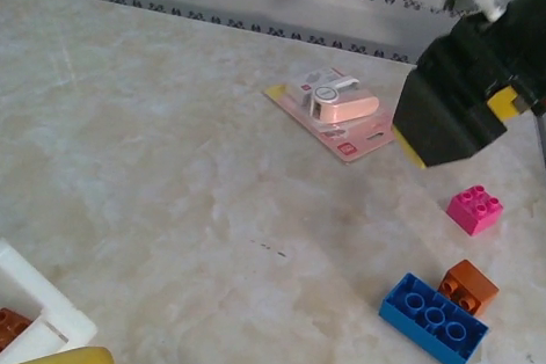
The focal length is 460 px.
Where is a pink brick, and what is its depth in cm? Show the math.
Position in the image: (475, 210)
Edges: (459, 225), (489, 194)
Size in the image = sqrt((489 - 459)**2 + (225 - 194)**2) = 43 px
Actual size ~ 3.7 cm
Depth = focal length * actual size / size in the image = 460 * 3.7 / 43 = 39.6 cm
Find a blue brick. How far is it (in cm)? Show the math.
Position in the image: (446, 332)
Edges: (392, 290), (473, 352)
Size in the image = sqrt((473 - 392)**2 + (352 - 290)**2) = 102 px
Actual size ~ 6.4 cm
Depth = focal length * actual size / size in the image = 460 * 6.4 / 102 = 28.9 cm
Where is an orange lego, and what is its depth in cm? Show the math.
Position in the image: (465, 285)
Edges: (447, 271), (489, 302)
Size in the image = sqrt((489 - 447)**2 + (302 - 271)**2) = 52 px
Actual size ~ 3.3 cm
Depth = focal length * actual size / size in the image = 460 * 3.3 / 52 = 29.2 cm
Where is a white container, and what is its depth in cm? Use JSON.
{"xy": [8, 283], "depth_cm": 23.9}
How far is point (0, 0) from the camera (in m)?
0.549
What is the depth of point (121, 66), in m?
0.484
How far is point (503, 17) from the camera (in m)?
0.243
